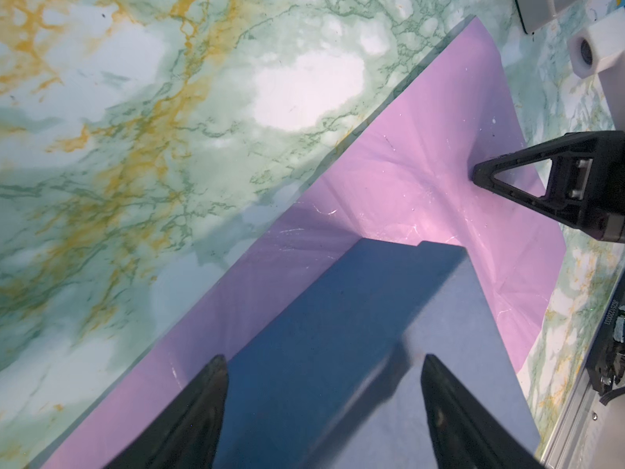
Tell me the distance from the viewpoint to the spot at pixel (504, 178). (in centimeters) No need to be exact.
approximately 25 cm
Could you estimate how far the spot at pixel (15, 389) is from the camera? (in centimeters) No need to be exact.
approximately 11 cm
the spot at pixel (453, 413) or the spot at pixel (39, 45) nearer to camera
the spot at pixel (453, 413)
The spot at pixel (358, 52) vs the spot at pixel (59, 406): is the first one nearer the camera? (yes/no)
no
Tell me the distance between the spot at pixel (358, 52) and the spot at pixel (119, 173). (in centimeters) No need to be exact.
approximately 15 cm
